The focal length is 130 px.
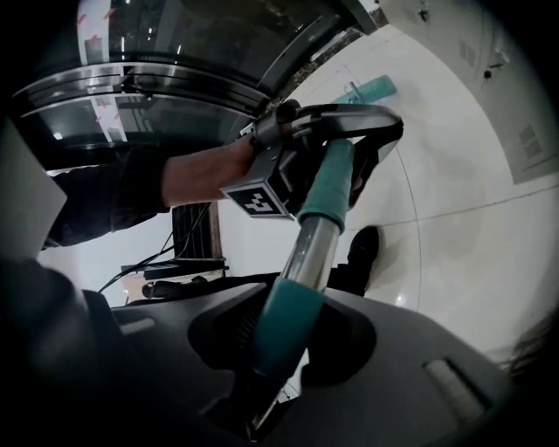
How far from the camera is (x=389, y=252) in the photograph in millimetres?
385

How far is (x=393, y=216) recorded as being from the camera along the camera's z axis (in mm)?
375

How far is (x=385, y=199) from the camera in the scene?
0.392 meters

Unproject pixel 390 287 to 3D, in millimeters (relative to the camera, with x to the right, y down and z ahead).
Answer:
(407, 243, 374)

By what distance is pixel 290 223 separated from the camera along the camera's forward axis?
0.785 meters

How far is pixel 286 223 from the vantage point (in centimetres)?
81.8

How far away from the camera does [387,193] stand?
38.6cm

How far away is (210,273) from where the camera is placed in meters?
1.950

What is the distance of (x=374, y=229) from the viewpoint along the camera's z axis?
414 millimetres

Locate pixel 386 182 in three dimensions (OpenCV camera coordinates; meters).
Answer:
(0.374, -0.141, 0.384)

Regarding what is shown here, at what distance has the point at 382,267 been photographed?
1.332 feet
